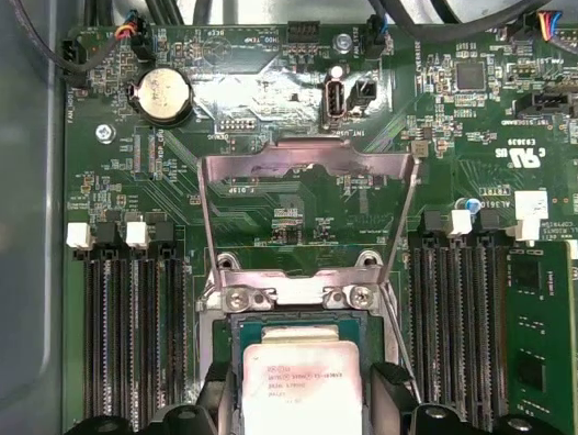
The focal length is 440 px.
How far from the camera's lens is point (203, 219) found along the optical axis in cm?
16.9

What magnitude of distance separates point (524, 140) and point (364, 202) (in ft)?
0.23

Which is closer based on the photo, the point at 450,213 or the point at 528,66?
the point at 450,213

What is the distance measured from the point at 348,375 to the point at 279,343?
28 mm

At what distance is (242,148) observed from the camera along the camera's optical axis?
171mm

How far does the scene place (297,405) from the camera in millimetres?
158

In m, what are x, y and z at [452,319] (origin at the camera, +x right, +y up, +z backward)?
(0.063, -0.039, -0.169)

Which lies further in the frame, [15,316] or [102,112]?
[102,112]

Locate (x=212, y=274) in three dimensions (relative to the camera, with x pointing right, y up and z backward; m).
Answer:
(-0.029, -0.022, -0.166)

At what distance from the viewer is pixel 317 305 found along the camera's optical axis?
6.46 inches

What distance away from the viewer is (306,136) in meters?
0.17

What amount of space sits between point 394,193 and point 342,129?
33 mm

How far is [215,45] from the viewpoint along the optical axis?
17.2cm

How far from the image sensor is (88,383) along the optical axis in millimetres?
161

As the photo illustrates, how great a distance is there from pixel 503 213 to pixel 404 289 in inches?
2.00

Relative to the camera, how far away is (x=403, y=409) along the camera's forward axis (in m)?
0.12
